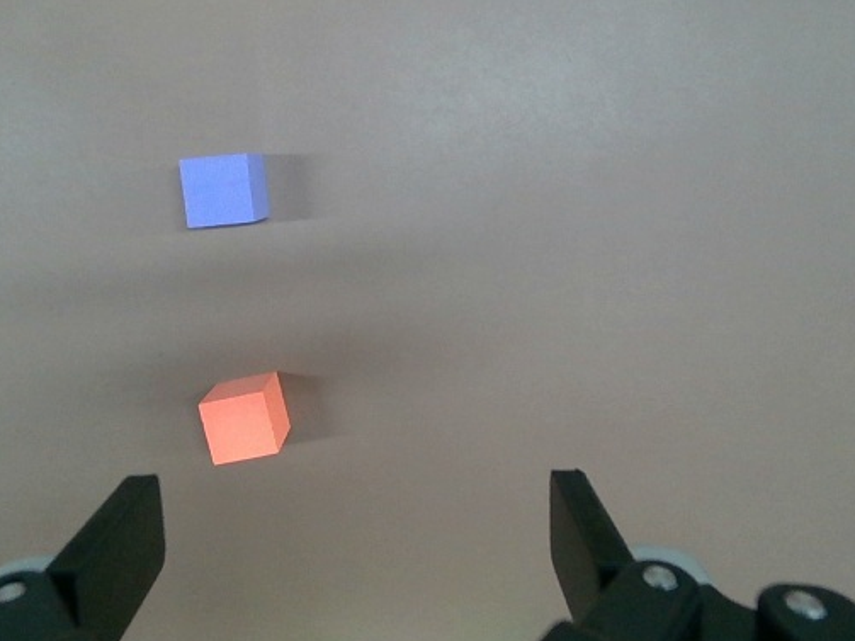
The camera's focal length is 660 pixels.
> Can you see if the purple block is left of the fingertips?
yes
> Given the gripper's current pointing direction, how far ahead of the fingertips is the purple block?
about 417 millimeters
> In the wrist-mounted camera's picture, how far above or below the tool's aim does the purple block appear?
up: 58 millimeters
